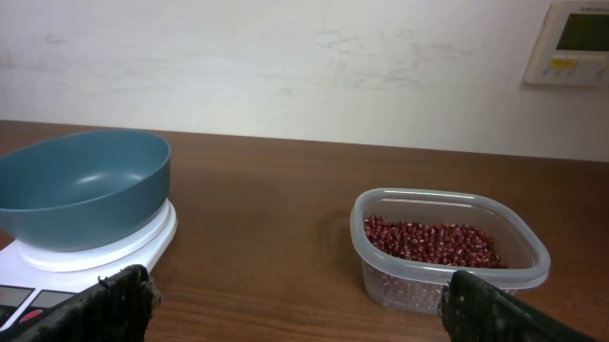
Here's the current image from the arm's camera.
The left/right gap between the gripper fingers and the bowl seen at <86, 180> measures twenty-seven centimetres to the left.
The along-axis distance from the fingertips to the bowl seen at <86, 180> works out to twenty-six centimetres.
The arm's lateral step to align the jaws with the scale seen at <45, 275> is twenty-four centimetres to the left.
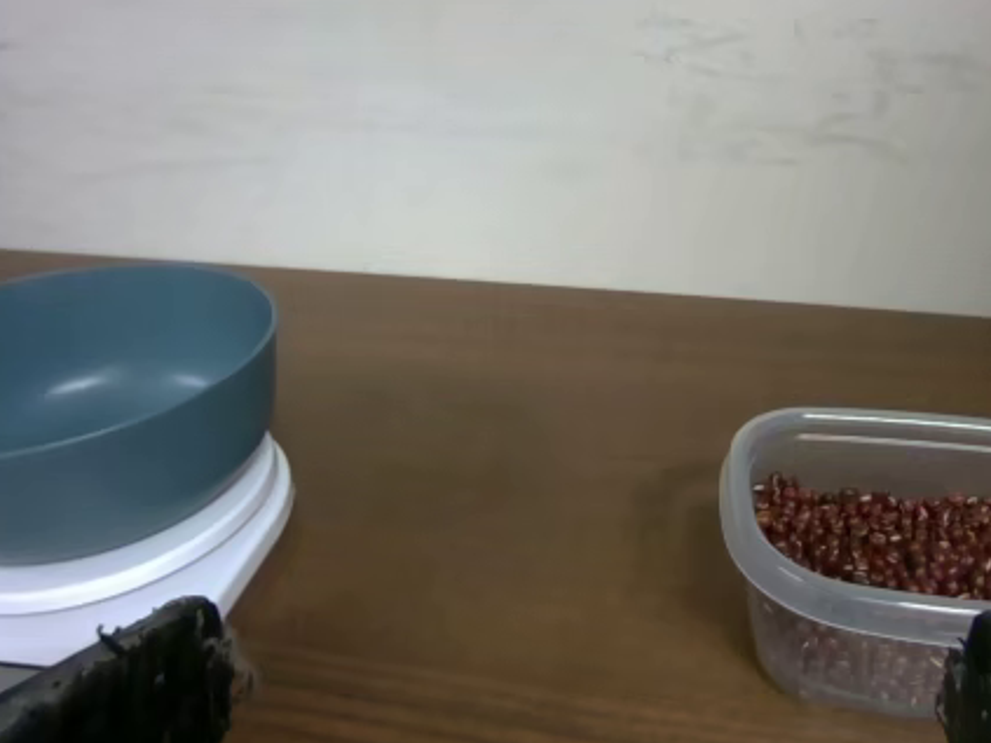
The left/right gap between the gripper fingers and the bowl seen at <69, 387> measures twenty-seven centimetres to the left.
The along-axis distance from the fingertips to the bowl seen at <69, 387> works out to twenty-six centimetres.
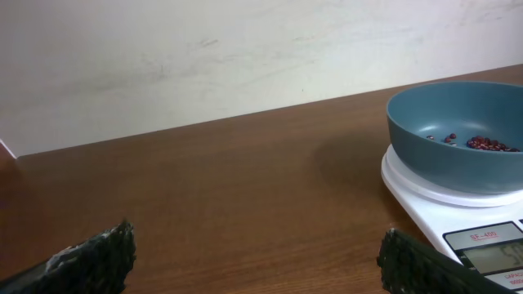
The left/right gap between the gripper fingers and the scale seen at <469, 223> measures twenty centimetres to the right.
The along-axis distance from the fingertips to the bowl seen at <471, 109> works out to twenty-six centimetres.
